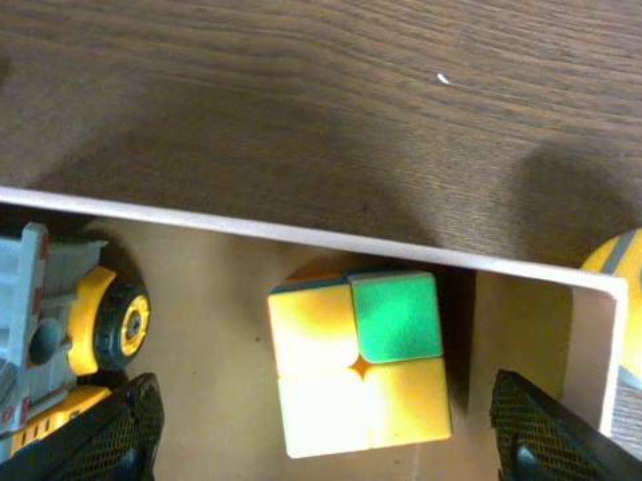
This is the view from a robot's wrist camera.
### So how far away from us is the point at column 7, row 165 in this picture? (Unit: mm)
179 mm

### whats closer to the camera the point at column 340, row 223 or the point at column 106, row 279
the point at column 106, row 279

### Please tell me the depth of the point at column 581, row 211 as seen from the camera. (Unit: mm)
182 mm

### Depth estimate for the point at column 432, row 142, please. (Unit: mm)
181 mm

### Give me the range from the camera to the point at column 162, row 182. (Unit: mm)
180 mm

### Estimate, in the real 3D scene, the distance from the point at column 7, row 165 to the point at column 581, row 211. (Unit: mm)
242 mm

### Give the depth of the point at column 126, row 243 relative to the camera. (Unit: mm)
179 mm

